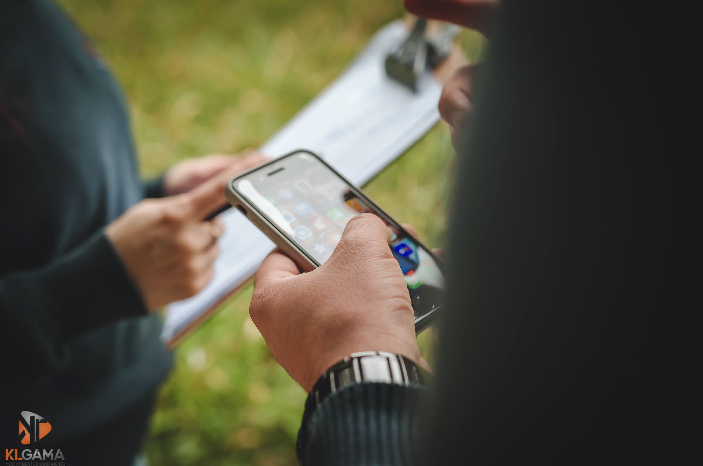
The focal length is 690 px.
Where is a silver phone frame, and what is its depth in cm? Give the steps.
Pixel: (294, 248)
Opposite edges: (229, 180), (442, 305)
Apparent size = √((442 − 229)² + (305 − 180)²) = 247 px
True size ≈ 12.7 cm
Depth = focal length × true size / apparent size = 690 × 12.7 / 247 = 35.5 cm
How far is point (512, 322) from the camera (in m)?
0.233
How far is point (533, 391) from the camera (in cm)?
23.6
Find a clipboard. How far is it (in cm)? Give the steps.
Pixel: (343, 141)
Opposite edges: (163, 340), (439, 23)
Apparent size = √((439 − 163)² + (340 − 23)²) = 420 px
True size ≈ 29.6 cm
Depth = focal length × true size / apparent size = 690 × 29.6 / 420 = 48.6 cm
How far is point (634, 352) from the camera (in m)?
0.226
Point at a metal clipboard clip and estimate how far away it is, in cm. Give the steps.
Pixel: (419, 53)
Opposite edges: (391, 78), (455, 25)
Apparent size = √((455 − 391)² + (78 − 25)²) = 83 px
True size ≈ 6.0 cm
Depth = focal length × true size / apparent size = 690 × 6.0 / 83 = 49.9 cm
